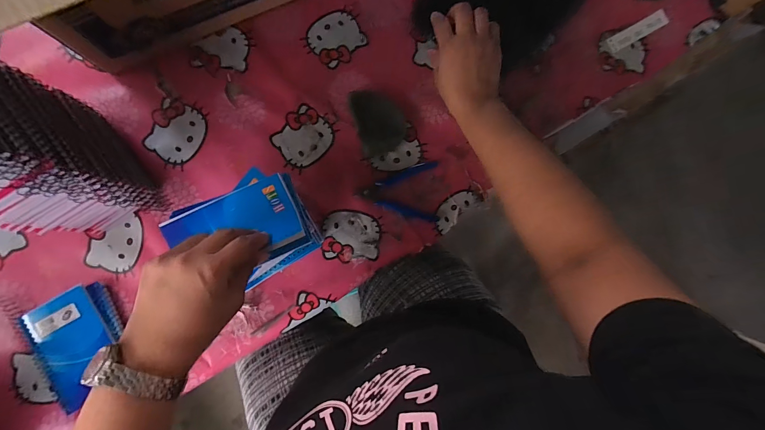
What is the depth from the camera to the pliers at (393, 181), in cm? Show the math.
Opposite edges: (360, 195), (437, 162)
Physical size across the line of sight ≈ 11.9 cm
Size in pixels = √((437 - 360)² + (195 - 162)²) = 84 px
Focal length ≈ 320 px
Distance from the camera = focal length · physical size / size in pixels = 320 · 11.9 / 84 = 45.3 cm
